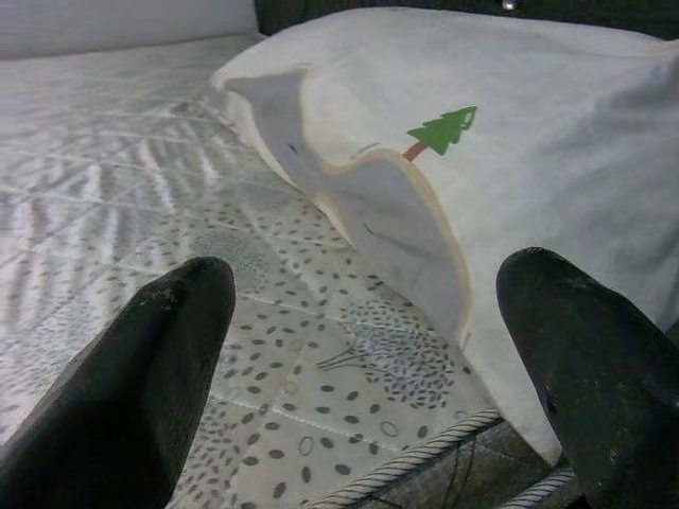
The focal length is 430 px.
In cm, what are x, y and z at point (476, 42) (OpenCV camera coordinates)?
(11.3, -17.7, 35.9)

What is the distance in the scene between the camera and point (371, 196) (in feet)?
1.10

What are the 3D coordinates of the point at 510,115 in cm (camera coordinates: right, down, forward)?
(11.2, -9.2, 28.4)

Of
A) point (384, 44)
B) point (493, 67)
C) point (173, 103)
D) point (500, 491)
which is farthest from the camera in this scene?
point (173, 103)

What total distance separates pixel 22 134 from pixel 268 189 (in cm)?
46.2

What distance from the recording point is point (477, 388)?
0.930 ft

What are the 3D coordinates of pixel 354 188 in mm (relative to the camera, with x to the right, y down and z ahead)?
(11, -55, 357)

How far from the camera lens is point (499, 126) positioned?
279 mm

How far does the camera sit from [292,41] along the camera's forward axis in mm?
506

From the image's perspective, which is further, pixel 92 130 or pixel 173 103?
pixel 173 103

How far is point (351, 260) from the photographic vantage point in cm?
40.4

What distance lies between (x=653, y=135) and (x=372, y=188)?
0.601 ft

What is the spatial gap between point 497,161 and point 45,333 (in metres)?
0.35

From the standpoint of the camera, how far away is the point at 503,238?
0.25 metres

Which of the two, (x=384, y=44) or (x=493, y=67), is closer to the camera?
(x=493, y=67)

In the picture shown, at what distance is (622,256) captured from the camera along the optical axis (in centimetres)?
24.8

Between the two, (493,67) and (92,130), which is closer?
(493,67)

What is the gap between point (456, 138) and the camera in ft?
0.94

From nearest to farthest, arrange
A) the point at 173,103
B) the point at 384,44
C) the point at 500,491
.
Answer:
the point at 500,491
the point at 384,44
the point at 173,103

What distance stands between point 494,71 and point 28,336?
403mm

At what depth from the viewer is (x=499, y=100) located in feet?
0.97

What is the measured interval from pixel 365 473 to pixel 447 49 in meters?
0.33

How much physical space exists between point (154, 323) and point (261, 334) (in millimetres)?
263
